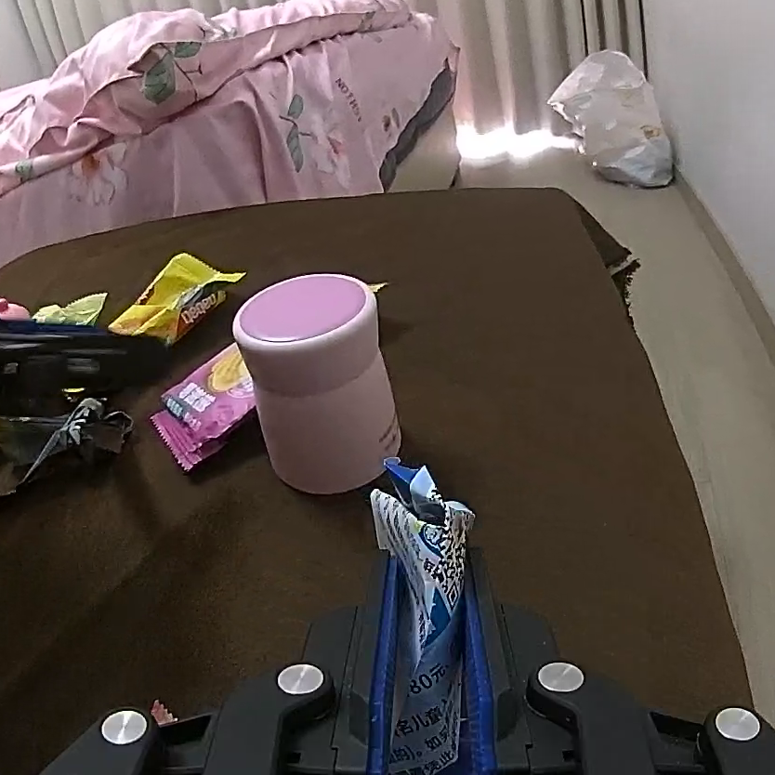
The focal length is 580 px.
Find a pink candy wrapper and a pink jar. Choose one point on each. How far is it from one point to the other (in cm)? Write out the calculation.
Pink candy wrapper: at (210, 402), depth ≈ 23.0 cm
Pink jar: at (308, 335), depth ≈ 17.0 cm
Difference across the image ≈ 5.8 cm
Depth difference = 23.0 - 17.0 = 6.0 cm
Total distance = sqrt(difference across the image^2 + depth difference^2) = sqrt(5.8^2 + 6.0^2) = 8.3 cm
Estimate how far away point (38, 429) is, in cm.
22.3
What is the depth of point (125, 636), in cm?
16.5
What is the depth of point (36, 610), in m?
0.171
